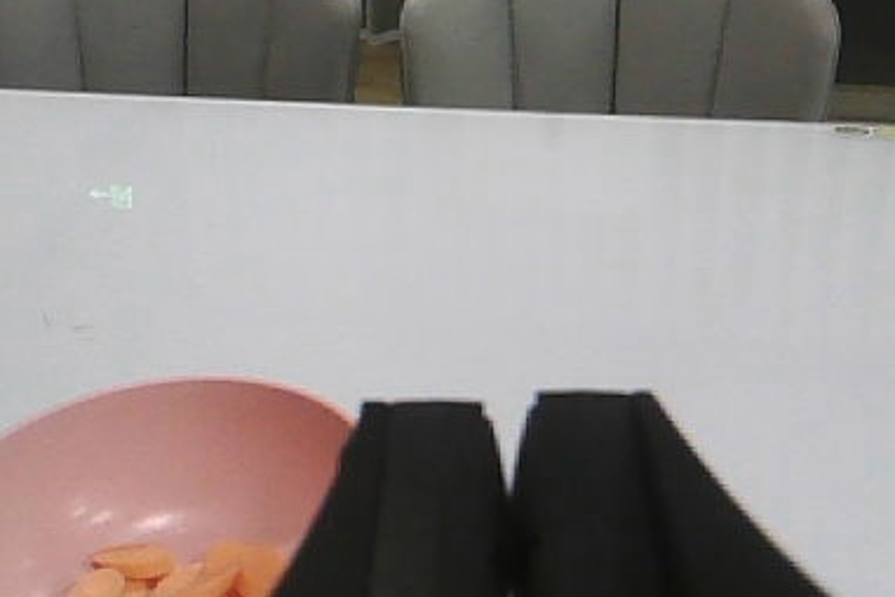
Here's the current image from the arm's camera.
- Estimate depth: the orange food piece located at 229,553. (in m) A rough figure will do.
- I'd say 0.40 metres.
